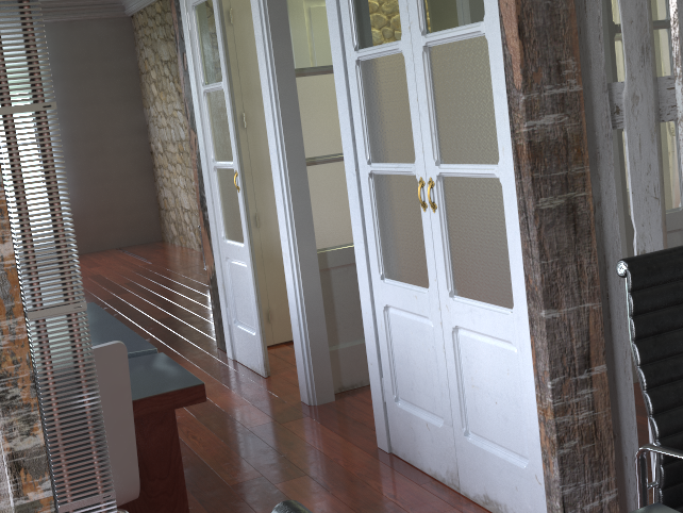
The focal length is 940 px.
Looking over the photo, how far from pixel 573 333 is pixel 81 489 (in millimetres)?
1204

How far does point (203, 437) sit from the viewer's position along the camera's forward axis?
432cm

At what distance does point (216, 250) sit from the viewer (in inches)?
218

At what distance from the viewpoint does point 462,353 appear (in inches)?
127

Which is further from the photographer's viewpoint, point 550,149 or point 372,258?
point 372,258

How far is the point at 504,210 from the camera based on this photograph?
284 cm

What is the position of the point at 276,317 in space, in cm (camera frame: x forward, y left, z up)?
(581, 40, -37)

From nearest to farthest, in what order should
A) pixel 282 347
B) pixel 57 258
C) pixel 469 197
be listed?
pixel 57 258, pixel 469 197, pixel 282 347

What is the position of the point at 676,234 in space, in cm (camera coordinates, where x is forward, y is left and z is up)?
(455, -161, 11)

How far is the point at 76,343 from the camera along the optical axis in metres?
1.88

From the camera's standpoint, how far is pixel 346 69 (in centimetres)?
362

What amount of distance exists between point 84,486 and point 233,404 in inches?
112

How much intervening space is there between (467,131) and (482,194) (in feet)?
0.67

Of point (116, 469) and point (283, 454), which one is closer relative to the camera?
point (116, 469)

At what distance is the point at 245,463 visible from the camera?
155 inches

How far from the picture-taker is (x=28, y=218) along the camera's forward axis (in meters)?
1.82

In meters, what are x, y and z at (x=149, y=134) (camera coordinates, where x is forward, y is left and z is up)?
(11.53, 2.36, 1.50)

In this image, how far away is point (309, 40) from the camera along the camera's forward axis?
451 centimetres

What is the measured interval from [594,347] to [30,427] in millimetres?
1340

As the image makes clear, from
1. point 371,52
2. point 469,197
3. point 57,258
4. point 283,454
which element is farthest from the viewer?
point 283,454

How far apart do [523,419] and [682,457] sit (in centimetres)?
113

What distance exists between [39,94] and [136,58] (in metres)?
10.1

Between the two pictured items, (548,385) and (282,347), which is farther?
(282,347)
